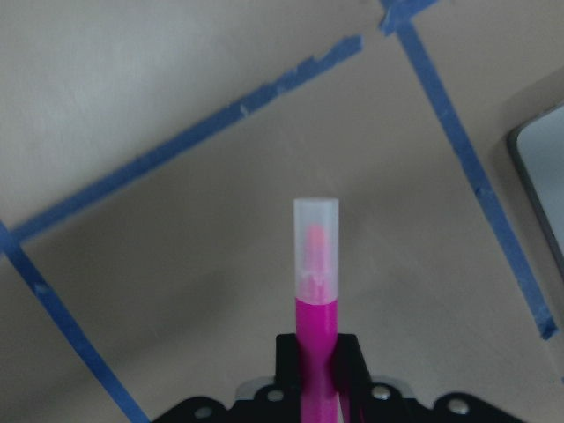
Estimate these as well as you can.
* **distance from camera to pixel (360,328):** 24.0 cm
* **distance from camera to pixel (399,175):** 22.2 cm
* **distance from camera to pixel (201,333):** 23.8 cm
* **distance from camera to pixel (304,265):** 14.3 cm
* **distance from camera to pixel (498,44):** 20.9 cm
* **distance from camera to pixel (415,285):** 23.6 cm
